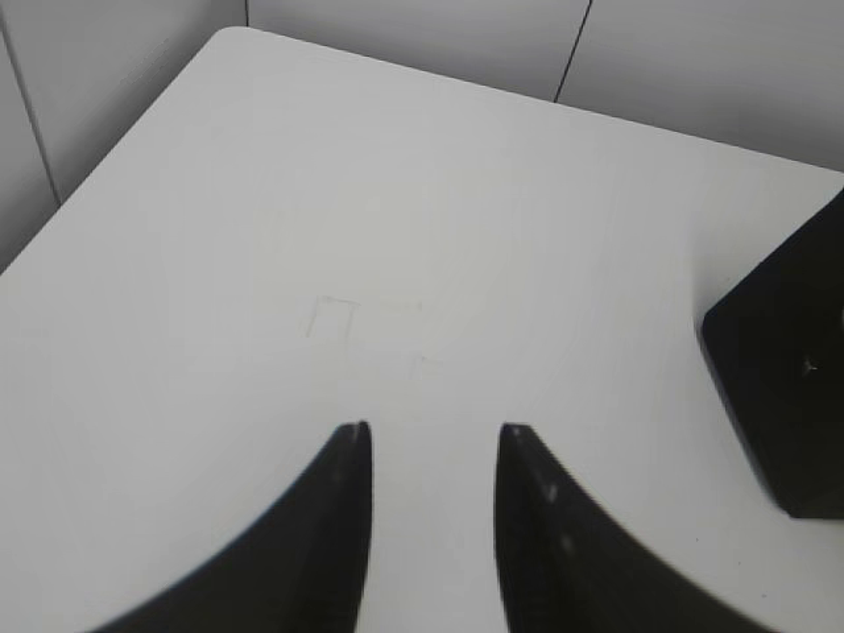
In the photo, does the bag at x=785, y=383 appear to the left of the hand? no
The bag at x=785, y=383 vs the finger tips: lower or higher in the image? higher
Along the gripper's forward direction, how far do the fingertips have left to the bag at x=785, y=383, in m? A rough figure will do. 0.23
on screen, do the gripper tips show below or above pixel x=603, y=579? above
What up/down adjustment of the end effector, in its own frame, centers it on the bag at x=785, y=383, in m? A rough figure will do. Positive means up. -0.10
